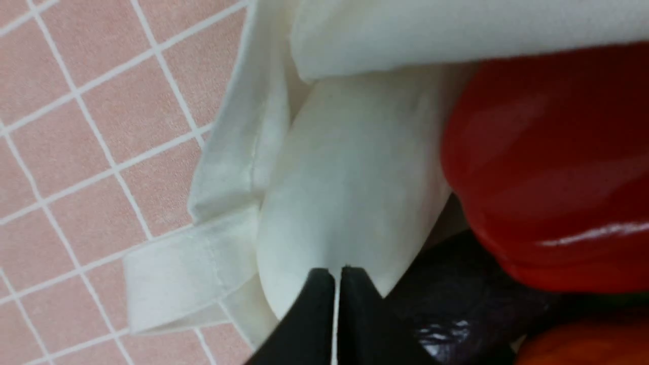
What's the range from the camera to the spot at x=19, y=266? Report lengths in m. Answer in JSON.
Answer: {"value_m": 0.242}
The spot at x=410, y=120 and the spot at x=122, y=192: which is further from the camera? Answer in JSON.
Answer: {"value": "spot at x=122, y=192"}
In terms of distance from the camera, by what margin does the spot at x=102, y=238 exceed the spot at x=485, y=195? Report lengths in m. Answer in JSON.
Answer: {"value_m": 0.113}
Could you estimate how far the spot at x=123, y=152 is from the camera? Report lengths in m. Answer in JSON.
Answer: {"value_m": 0.216}
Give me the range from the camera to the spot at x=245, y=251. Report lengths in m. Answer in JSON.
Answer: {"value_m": 0.198}
